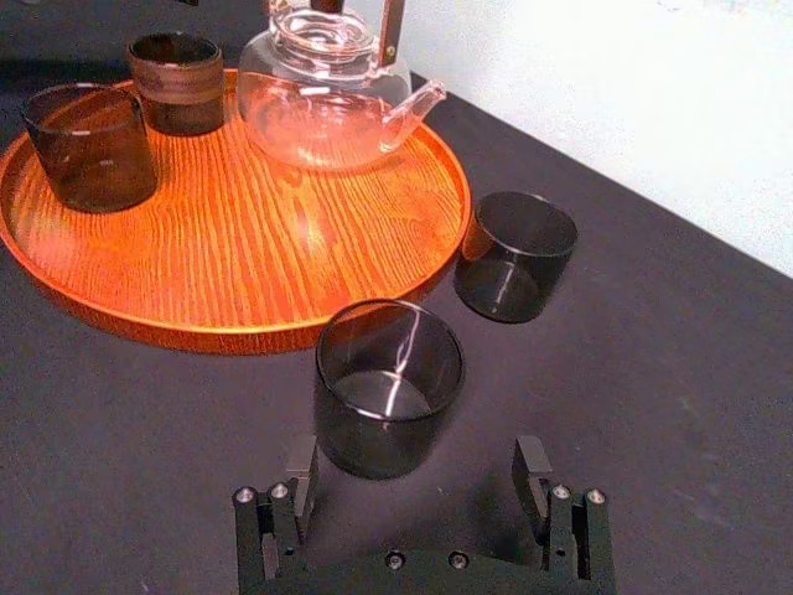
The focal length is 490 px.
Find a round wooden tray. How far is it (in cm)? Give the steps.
Pixel: (249, 247)
Edges: (36, 281), (450, 151)
Size in pixels = √((450 - 36)² + (281 - 151)²) = 434 px
Physical size ≈ 31.8 cm
Depth = focal length × physical size / size in pixels = 490 × 31.8 / 434 = 35.9 cm
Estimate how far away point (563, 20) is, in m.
0.451
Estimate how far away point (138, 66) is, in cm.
36.4
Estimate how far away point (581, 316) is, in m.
0.331
